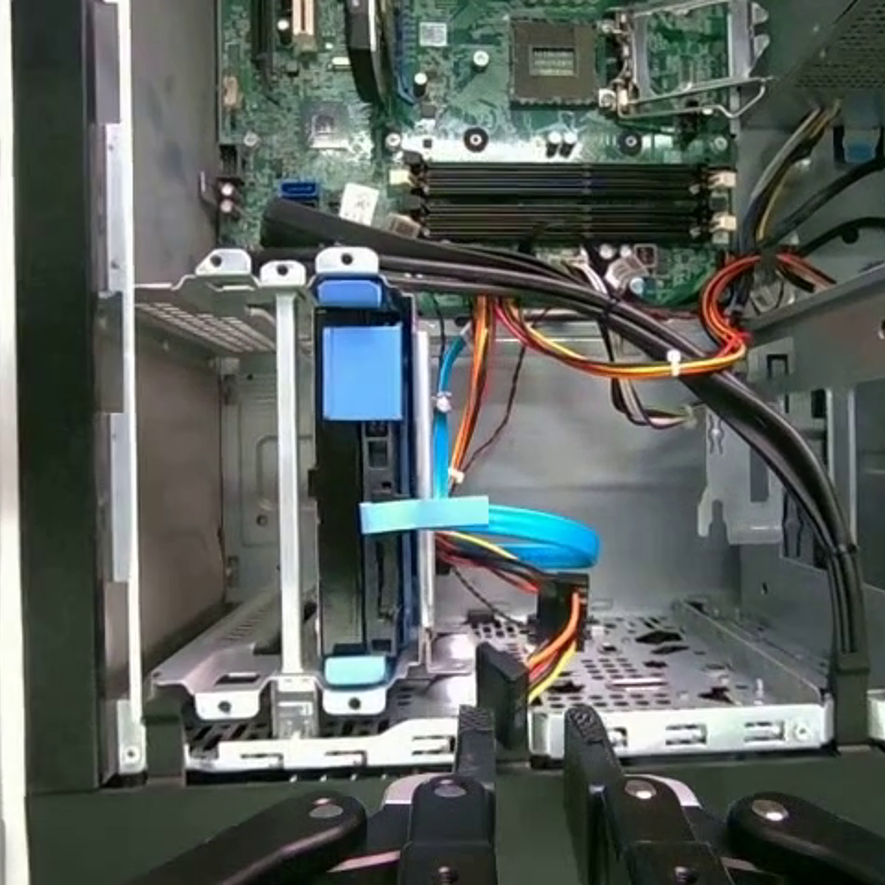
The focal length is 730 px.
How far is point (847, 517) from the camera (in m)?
0.258
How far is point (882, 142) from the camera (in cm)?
36.9
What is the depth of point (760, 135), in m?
0.367
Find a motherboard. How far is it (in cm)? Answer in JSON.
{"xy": [544, 128], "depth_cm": 35.0}
